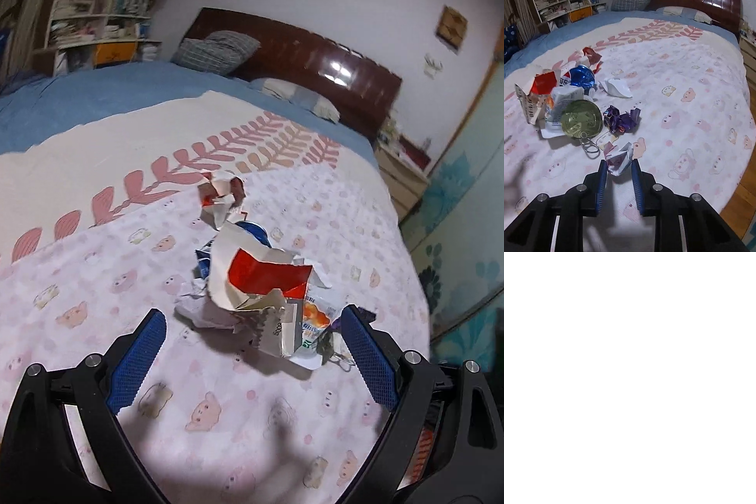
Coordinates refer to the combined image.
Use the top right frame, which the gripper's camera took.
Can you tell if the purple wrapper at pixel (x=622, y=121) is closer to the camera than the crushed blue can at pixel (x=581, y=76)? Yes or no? Yes.
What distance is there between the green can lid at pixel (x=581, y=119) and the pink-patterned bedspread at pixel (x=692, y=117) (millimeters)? Around 156 millimetres.
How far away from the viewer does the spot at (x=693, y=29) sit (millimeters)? Around 534 millimetres.
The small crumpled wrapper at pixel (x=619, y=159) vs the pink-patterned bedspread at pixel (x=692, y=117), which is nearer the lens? The small crumpled wrapper.
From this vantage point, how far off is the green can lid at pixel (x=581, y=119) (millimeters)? Around 162 millimetres.
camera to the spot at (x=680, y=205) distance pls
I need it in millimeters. Around 65 millimetres.
